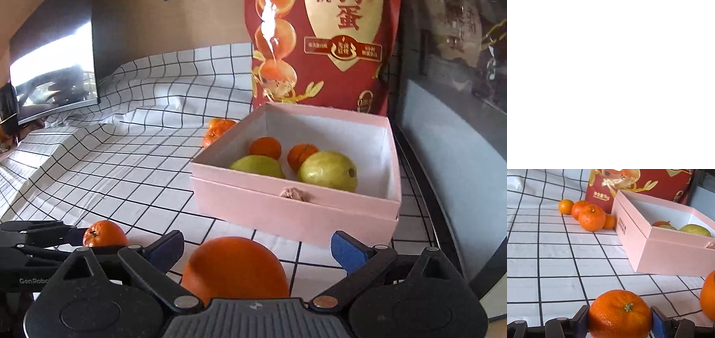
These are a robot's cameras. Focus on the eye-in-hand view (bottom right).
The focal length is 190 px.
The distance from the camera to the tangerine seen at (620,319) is 11.8 centimetres.
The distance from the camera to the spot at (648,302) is 21.0 centimetres.
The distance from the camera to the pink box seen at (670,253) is 25.1 centimetres.
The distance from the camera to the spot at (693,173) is 42.2 centimetres.
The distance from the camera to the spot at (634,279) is 24.2 centimetres.
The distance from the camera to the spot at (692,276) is 27.9 centimetres.
